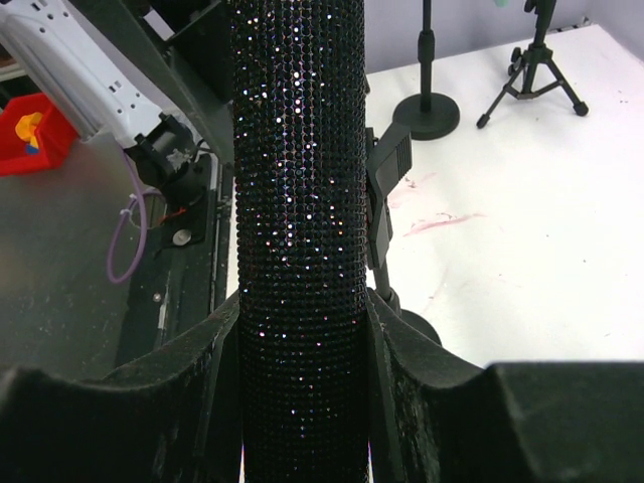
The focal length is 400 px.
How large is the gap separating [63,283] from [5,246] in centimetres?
17.9

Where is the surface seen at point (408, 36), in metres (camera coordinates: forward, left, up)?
(0.768, -0.163, 0.405)

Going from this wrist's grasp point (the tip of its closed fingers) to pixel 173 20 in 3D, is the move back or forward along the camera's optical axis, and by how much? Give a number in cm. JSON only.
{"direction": "forward", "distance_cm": 6.5}

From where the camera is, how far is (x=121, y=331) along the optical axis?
21.02 inches

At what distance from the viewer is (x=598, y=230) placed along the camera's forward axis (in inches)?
19.31

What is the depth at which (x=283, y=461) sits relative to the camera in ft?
0.302

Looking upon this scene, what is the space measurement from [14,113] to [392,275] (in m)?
0.852

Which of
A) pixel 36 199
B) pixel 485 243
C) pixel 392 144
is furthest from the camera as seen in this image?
pixel 36 199

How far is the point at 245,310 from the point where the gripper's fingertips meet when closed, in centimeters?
4.5

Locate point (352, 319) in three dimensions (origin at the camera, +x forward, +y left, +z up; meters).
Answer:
(0.106, -0.007, -0.020)

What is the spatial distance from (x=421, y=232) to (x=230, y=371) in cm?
49.0

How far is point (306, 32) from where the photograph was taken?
0.317 feet

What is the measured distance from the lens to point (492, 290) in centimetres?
47.3

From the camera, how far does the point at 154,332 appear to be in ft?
1.717

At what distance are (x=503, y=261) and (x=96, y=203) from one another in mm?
670

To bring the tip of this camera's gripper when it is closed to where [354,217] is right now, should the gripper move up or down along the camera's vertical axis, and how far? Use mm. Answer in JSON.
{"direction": "up", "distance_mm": 27}

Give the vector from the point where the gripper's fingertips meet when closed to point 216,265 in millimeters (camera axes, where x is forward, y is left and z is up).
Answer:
(425, 151, -12)

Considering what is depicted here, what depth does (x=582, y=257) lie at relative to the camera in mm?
475

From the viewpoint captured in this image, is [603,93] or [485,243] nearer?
[485,243]

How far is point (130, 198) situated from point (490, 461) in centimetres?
75.2

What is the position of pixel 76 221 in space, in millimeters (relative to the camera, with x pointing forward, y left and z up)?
(679, 430, 38)

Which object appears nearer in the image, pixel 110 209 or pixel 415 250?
pixel 415 250

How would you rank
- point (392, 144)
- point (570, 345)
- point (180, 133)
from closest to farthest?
point (392, 144) < point (570, 345) < point (180, 133)

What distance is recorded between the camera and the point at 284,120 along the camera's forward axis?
98 mm

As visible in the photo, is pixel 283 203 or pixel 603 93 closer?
pixel 283 203

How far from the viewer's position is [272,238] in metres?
0.101
